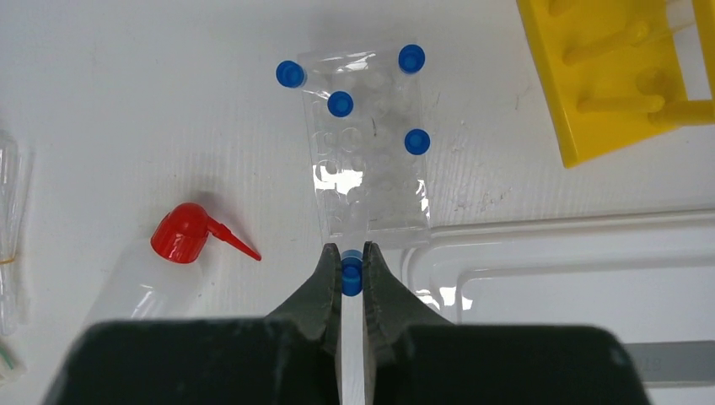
Camera distance of point x=530, y=188?
a) 26.3 cm
b) 14.8 cm
-> a)
From where this photo was taken, how far away is point x=340, y=175?
a) 45.6 cm
b) 27.4 cm
-> b)
What distance separates point x=306, y=223 from point x=604, y=260?
a) 21.8 cm
b) 14.8 cm
-> a)
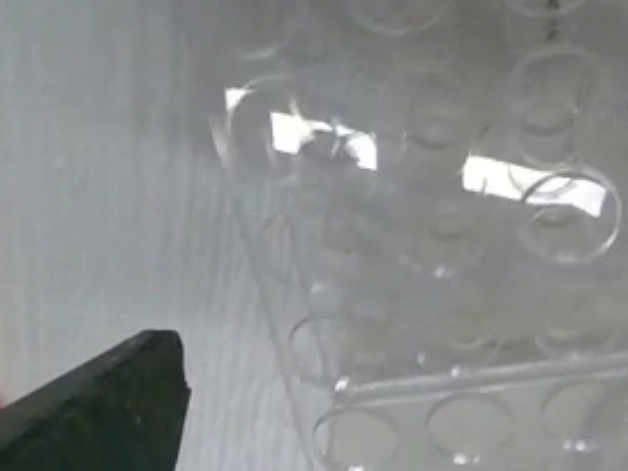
Camera distance of point x=162, y=199?
a) 38.6 cm
b) 8.8 cm
c) 81.0 cm
d) 18.4 cm
-> d)
From where this photo was taken, how far away is point x=589, y=460?
a) 20.7 cm
b) 34.9 cm
-> a)
What distance separates point x=504, y=365 from point x=220, y=81?
a) 7.9 cm
b) 31.8 cm
c) 12.6 cm
d) 20.0 cm
-> a)
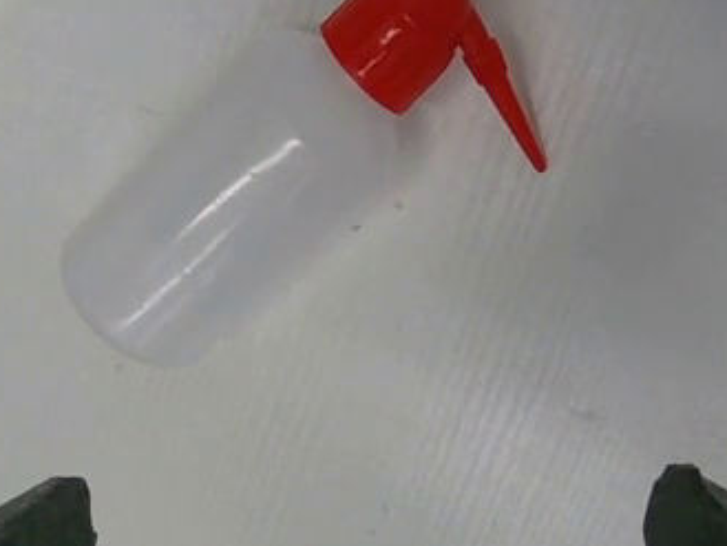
Camera distance of point x=332, y=306?
a) 53.2 cm
b) 33.1 cm
-> b)
From where this photo was taken, how far away is point x=180, y=215?
a) 15.2 cm
b) 28.8 cm
-> b)
What distance separates point x=241, y=93 from point x=180, y=215?
a) 7.3 cm
b) 4.0 cm
c) 1.2 cm
d) 2.2 cm
-> b)
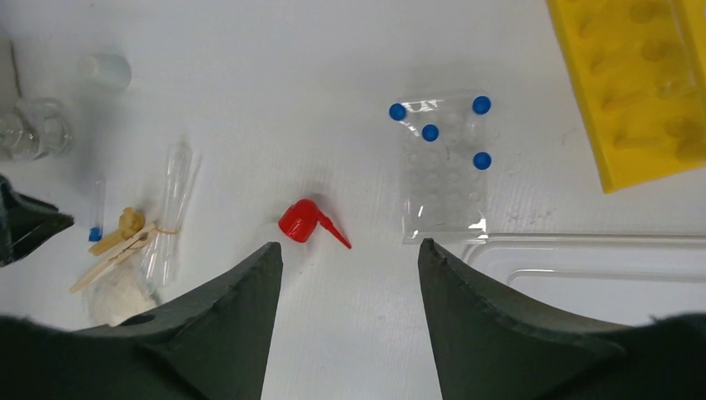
Camera distance of point x=394, y=144?
a) 60.4 cm
b) 35.8 cm
c) 171.5 cm
d) 101.8 cm
-> b)
From where this photo was taken, how far away is point x=76, y=172?
a) 103.5 cm
b) 47.1 cm
-> b)
What distance separates point x=673, y=232 from point x=315, y=322?
a) 34.6 cm
b) 72.2 cm
c) 150.4 cm
-> a)
